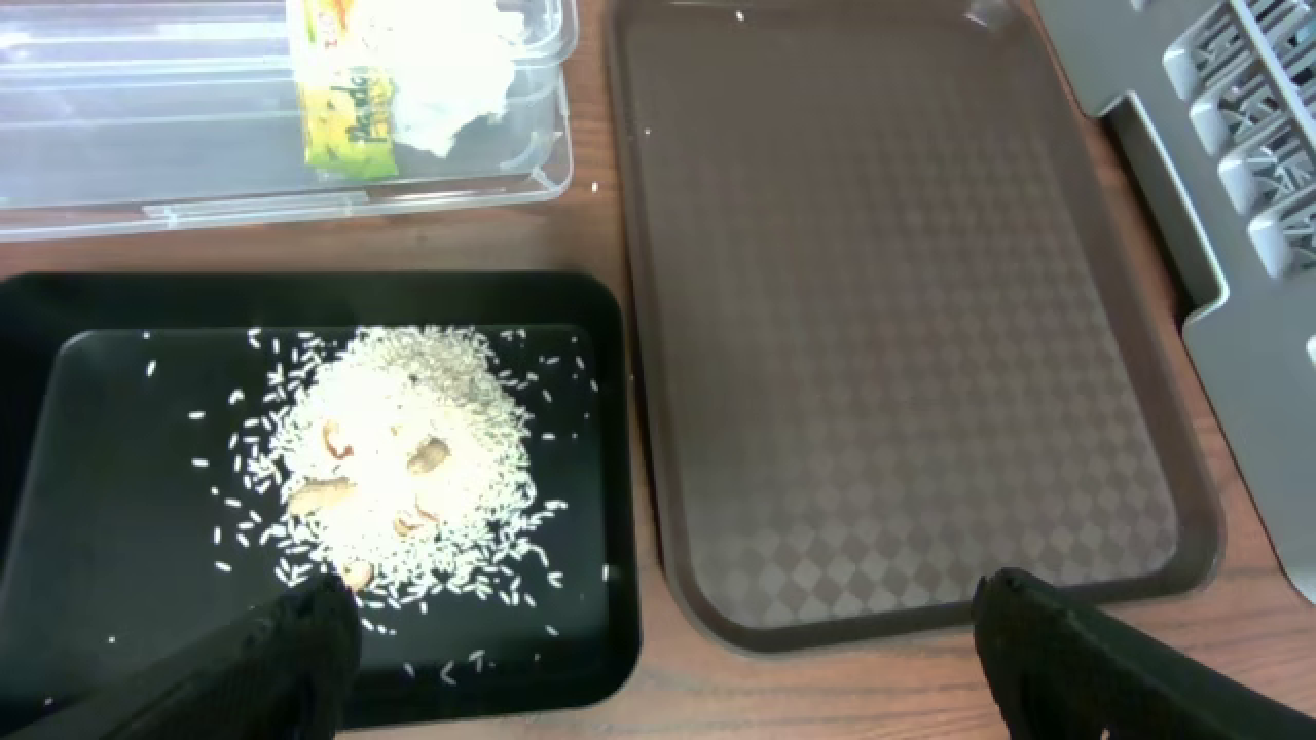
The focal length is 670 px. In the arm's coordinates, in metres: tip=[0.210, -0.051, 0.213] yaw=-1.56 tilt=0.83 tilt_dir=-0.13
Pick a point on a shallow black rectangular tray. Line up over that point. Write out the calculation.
Shallow black rectangular tray: pixel (107, 502)
Spot straight below the gripper: (581, 619)
Gap right in the image: about -0.208 m
Gap up in the image: about 0.043 m
Image right, in the arm's axes = (cos(yaw), sin(yaw)) = (cos(-1.56), sin(-1.56)) = (0.011, -1.000)
Image up, in the arm's axes = (-sin(yaw), cos(yaw)) = (1.000, 0.011)
Move = gap right * image right + gap up * image up = -0.208 * (0.011, -1.000) + 0.043 * (1.000, 0.011) = (0.041, 0.208) m
New position = tip + move = (0.210, -0.051) + (0.041, 0.208) = (0.251, 0.157) m
Length of the move = sqrt(0.041^2 + 0.208^2) = 0.212 m
Lined up already (within 0.02 m)? 0.212 >= 0.02, so no
